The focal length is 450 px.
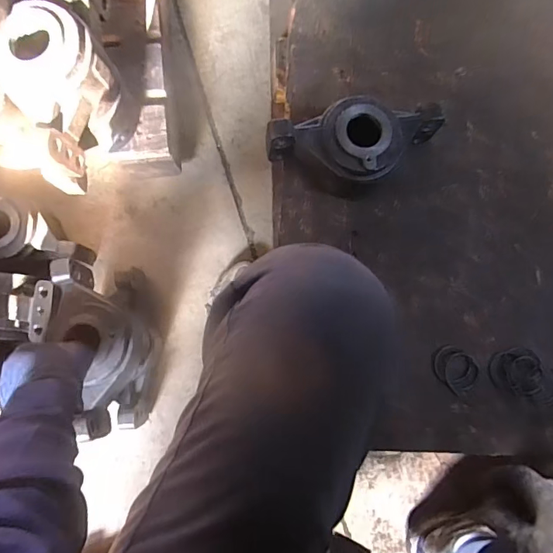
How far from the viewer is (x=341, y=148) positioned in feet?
1.864

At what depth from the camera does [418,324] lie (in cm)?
63.3

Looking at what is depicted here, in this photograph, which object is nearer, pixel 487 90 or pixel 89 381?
pixel 89 381

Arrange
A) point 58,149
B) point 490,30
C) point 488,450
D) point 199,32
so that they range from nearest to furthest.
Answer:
1. point 58,149
2. point 488,450
3. point 490,30
4. point 199,32

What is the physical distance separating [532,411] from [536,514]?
28.2cm

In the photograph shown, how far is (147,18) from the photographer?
67.5 centimetres

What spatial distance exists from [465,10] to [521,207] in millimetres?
308

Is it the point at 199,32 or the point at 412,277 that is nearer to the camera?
the point at 412,277

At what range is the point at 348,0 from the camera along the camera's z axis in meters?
0.685

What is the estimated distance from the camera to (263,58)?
795mm

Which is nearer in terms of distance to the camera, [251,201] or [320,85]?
[320,85]

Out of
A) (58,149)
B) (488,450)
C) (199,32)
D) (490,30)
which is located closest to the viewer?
(58,149)

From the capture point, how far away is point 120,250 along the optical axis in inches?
29.38

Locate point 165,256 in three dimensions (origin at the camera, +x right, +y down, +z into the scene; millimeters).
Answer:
(-183, -32, 750)

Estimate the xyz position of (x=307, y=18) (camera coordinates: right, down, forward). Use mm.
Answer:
(46, -385, 679)

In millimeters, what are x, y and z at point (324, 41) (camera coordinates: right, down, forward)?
(71, -352, 680)

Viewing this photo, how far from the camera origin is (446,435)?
61.9cm

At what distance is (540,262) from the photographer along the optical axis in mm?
670

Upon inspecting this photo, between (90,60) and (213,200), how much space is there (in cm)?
30.7

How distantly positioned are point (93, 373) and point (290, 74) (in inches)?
19.58

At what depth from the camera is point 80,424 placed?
0.542 meters

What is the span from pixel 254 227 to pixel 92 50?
1.165 ft

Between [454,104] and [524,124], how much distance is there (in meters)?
0.113
